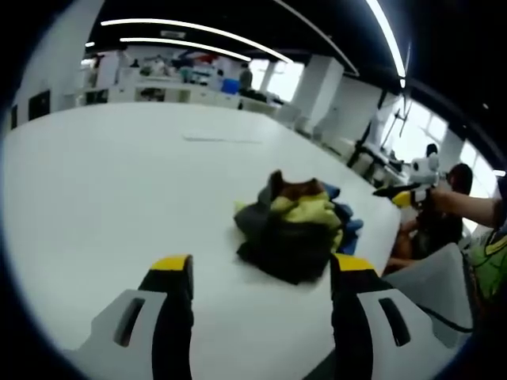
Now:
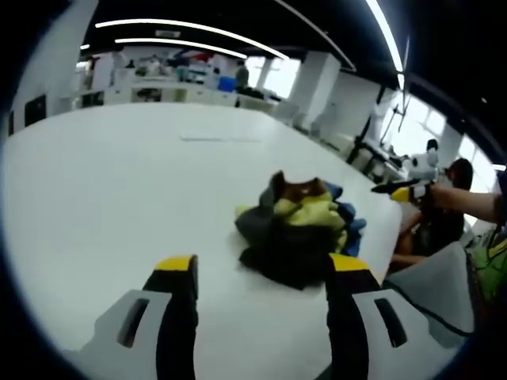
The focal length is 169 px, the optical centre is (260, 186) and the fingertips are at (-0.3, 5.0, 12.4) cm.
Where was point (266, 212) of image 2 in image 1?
[264, 208]
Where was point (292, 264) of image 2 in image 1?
[288, 259]
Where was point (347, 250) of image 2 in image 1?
[342, 249]
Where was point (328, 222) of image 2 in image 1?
[324, 220]
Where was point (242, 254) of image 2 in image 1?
[239, 248]
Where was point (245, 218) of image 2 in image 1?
[244, 214]
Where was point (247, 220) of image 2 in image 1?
[246, 216]
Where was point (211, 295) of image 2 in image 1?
[208, 291]
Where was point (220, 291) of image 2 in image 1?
[218, 286]
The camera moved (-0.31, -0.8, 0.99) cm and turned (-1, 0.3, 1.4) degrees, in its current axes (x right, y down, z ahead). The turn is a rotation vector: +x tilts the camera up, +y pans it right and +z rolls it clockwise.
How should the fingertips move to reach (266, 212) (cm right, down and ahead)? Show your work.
Match in image 1: (264, 208)
Lens distortion: small
Without the rotation = (264, 208) rotated by (1, -0.3, -1.4) degrees = (264, 205)
Parallax in y = 205 − 212 = -7 px, too small to triangulate
Depth ≈ 22.7 cm
Right of the camera = (x − centre x) × depth ÷ focal length = (266 − 260) × 22.7 ÷ 169 = 0.8 cm
Down from the camera = (y − centre y) × depth ÷ focal length = (212 − 186) × 22.7 ÷ 169 = 3.5 cm
Offset = (right, down, depth) − fingertips = (0.8, 3.5, 22.7) − (-0.3, 5.0, 12.4) = (1.1, -1.5, 10.3) cm
Is that point where the fingertips would close? no
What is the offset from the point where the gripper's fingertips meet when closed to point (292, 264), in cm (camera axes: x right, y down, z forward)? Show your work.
Match in image 1: (288, 259)
Lens distortion: small
Without the rotation = (288, 259) rotated by (1, -0.3, -1.4) degrees = (289, 255)
Parallax in y = 255 − 264 = -9 px, too small to triangulate
Depth ≈ 19.3 cm
Right of the camera ≈ 4.1 cm
Down from the camera ≈ 9.9 cm
Offset = (right, down, depth) − fingertips = (4.1, 9.9, 19.3) − (-0.3, 5.0, 12.4) = (4.4, 4.9, 6.9) cm
Is that point where the fingertips would close? no
